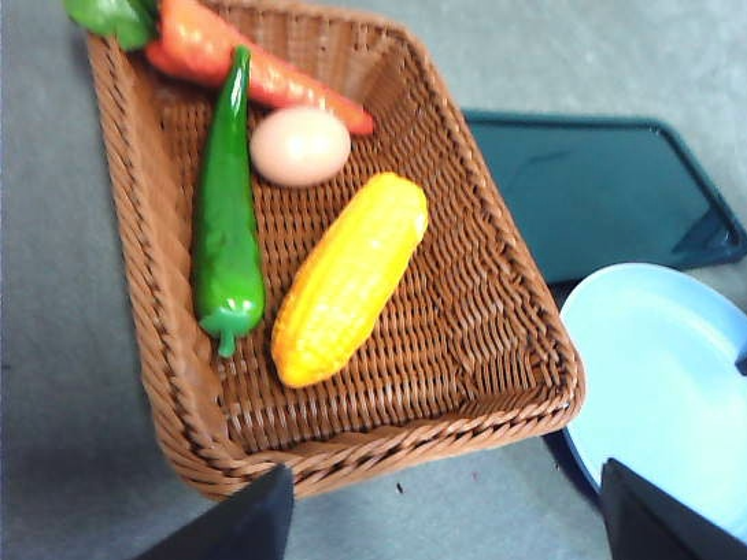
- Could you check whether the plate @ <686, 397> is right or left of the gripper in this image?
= right
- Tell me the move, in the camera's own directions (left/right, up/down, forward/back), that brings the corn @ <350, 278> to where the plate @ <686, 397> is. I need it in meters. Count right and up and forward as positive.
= (+0.211, -0.072, +0.128)
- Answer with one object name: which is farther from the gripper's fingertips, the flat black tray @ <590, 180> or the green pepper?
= flat black tray
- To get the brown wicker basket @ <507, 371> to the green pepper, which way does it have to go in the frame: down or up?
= up
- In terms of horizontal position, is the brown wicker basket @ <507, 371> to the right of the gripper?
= Yes.
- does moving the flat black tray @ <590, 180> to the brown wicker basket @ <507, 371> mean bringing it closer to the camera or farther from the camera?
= closer
